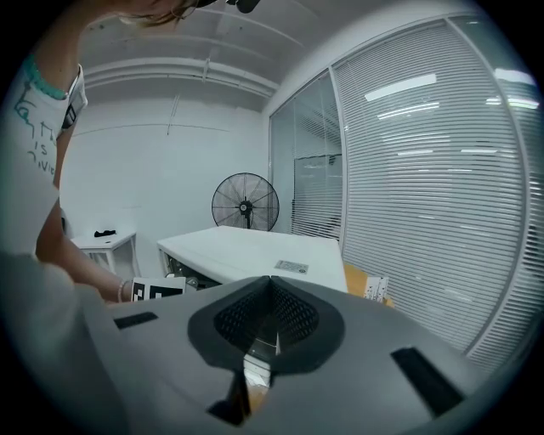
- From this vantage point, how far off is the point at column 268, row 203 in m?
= 1.58
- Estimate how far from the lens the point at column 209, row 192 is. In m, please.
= 1.53
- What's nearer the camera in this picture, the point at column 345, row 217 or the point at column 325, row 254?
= point at column 325, row 254
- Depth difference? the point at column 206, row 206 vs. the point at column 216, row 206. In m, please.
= 0.21
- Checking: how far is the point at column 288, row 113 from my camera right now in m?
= 1.25
